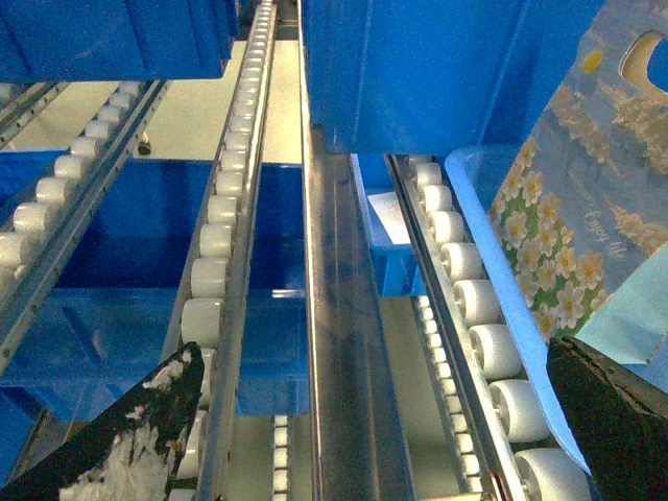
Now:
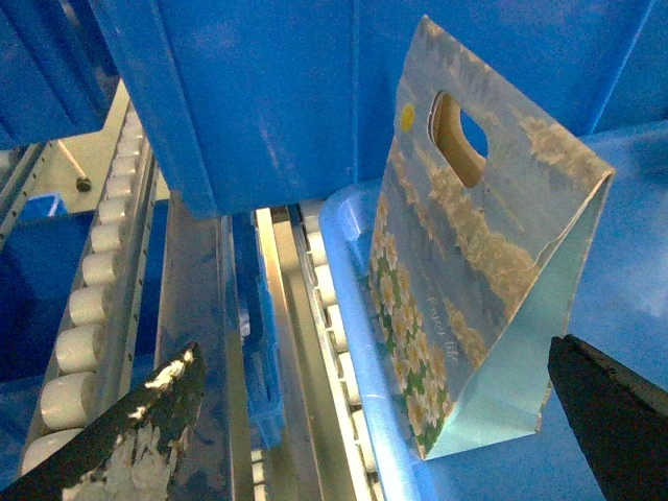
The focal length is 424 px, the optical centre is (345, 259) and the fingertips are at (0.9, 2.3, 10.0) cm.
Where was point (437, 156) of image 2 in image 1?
[629, 87]
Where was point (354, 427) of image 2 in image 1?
[473, 339]
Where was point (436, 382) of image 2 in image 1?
[584, 286]
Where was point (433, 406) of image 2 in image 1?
[573, 310]
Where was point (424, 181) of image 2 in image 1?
[607, 111]
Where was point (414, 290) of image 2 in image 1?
[567, 212]
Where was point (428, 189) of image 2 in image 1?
[612, 117]
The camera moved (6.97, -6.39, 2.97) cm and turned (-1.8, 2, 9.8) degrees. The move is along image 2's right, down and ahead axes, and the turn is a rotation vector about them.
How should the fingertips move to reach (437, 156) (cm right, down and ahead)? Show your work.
Match in image 1: (629, 87)
Lens distortion: small
Corrected for the turn = (629, 87) rotated by (1.8, -2, -9.8) degrees = (578, 31)
Parallax in x = 578 - 437 = 141 px
Pixels from centre = 578 - 345 = 233 px
Depth = (focal length * move right - pixels from centre * move ahead) / parallax = (424 * 6.97 - 233 * 2.97) / 141 = (2955.28 - 692.01) / 141 = 2263.27 / 141 = 16.1 cm
Right of the camera = (x - centre x) * depth / focal length = (437 - 345) * 16.1 / 424 = 3.5 cm
Down from the camera = (y - centre y) * depth / focal length = (156 - 259) * 16.1 / 424 = -3.9 cm
From the fingertips = (right, down, depth) - fingertips = (3.5, -3.9, 16.1) - (0.9, 2.3, 10.0) = (2.6, -6.2, 6.1) cm
Would the fingertips close on that exact spot? no
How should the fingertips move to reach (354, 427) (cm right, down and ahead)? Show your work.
Match in image 1: (473, 339)
Lens distortion: small
Corrected for the turn = (473, 339) rotated by (1.8, -2, -9.8) degrees = (467, 303)
Parallax in y = 303 - 427 = -124 px
Pixels from centre = 303 - 259 = 44 px
Depth = (focal length * move down - pixels from centre * move ahead) / parallax = (424 * (-6.39) - 44 * 2.97) / (-124) = (-2709.36 - 130.68) / (-124) = -2840.04 / (-124) = 22.9 cm
Right of the camera = (x - centre x) * depth / focal length = (354 - 345) * 22.9 / 424 = 0.5 cm
Down from the camera = (y - centre y) * depth / focal length = (427 - 259) * 22.9 / 424 = 9.1 cm
From the fingertips = (right, down, depth) - fingertips = (0.5, 9.1, 22.9) - (0.9, 2.3, 10.0) = (-0.4, 6.8, 12.9) cm
Would the fingertips close on that exact spot? no
